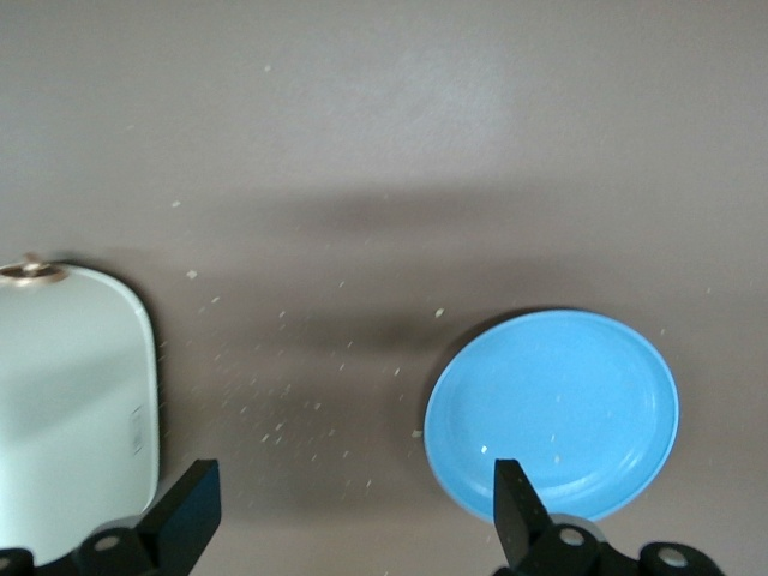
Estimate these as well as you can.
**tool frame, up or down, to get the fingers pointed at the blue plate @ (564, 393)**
down

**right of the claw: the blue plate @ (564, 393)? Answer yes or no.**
Yes.

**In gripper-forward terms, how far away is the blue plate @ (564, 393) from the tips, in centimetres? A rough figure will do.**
21

